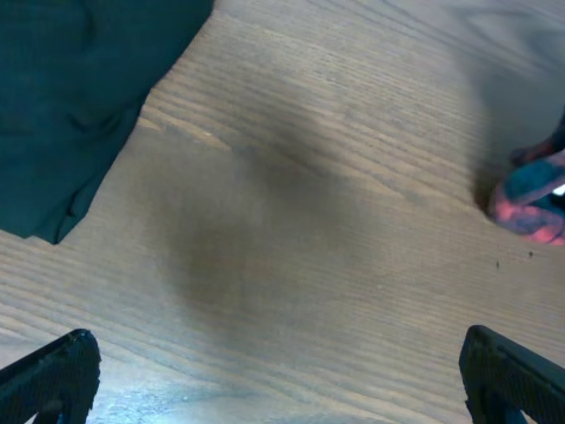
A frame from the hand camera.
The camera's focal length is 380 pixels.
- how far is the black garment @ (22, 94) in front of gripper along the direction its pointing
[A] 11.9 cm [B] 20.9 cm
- [B]
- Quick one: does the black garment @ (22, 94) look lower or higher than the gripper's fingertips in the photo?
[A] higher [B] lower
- [A]
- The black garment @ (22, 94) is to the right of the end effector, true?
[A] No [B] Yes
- [A]
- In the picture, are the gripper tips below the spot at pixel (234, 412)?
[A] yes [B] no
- [B]
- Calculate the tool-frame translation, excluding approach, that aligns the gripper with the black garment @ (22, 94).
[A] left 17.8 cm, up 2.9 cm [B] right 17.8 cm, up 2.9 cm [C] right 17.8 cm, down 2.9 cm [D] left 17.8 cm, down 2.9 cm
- [A]
